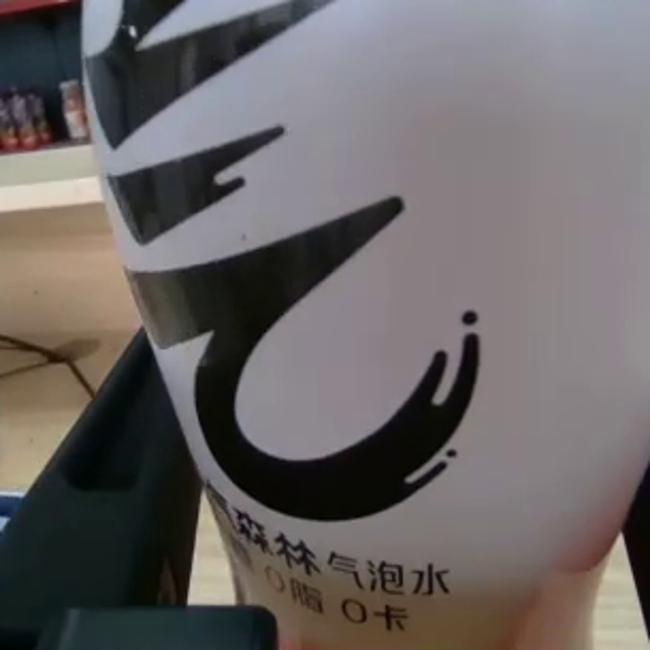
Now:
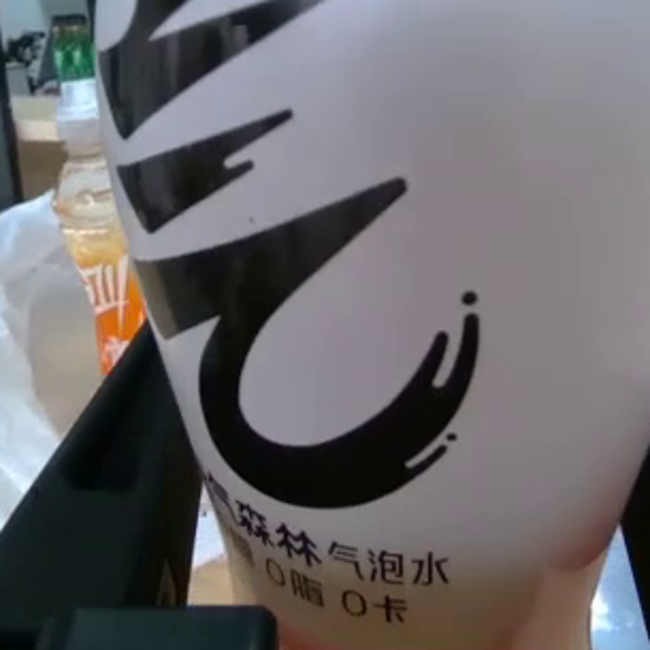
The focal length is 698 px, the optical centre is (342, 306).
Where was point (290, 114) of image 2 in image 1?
moved
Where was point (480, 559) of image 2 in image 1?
moved
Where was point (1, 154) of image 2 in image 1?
out of view
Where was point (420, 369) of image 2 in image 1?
moved
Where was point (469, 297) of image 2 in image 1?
moved
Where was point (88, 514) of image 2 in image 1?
on the gripper
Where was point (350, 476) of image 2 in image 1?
on the gripper
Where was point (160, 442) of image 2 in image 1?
on the gripper
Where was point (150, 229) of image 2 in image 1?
on the gripper
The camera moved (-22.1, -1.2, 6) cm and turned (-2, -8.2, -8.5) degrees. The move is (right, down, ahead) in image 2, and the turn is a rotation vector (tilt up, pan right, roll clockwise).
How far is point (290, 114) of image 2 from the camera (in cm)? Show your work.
In image 1: it moved, so can't triangulate
Estimated depth: about 5.6 cm
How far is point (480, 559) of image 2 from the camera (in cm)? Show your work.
In image 1: it moved, so can't triangulate
Estimated depth: about 7.7 cm
